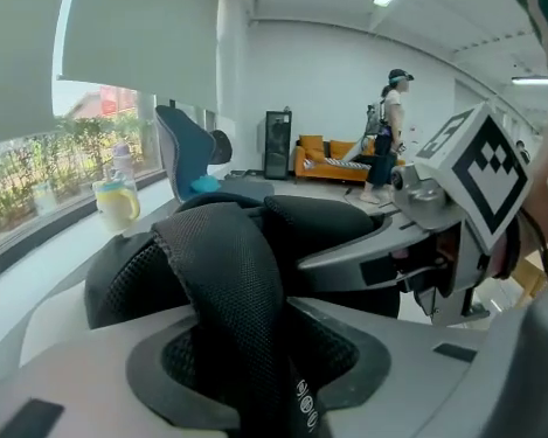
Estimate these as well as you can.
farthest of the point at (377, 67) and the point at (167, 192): point at (377, 67)
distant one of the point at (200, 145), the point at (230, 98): point at (230, 98)
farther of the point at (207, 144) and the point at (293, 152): point at (293, 152)
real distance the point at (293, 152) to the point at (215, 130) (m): 1.71
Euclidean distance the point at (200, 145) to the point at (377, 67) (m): 3.93
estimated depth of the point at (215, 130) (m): 1.91
